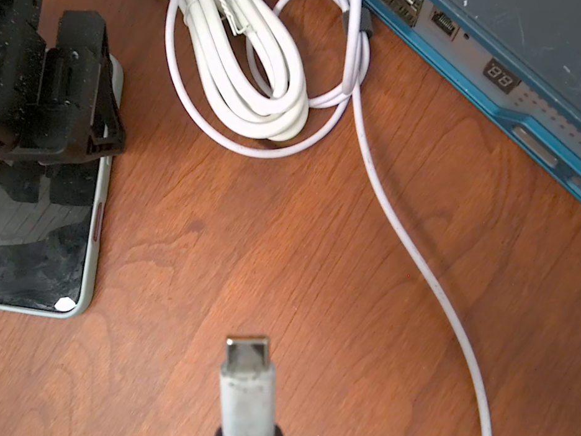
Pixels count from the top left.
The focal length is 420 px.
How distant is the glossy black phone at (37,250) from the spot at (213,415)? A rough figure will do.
About 13 cm apart.
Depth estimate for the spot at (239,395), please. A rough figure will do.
Roughly 8 cm.
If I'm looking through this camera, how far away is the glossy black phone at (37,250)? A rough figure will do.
It's about 23 cm away.
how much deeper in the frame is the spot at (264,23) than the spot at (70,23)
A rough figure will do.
The gap is 4 cm.
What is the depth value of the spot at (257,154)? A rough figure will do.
The spot at (257,154) sits about 22 cm away.
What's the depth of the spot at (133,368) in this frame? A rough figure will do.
23 cm.
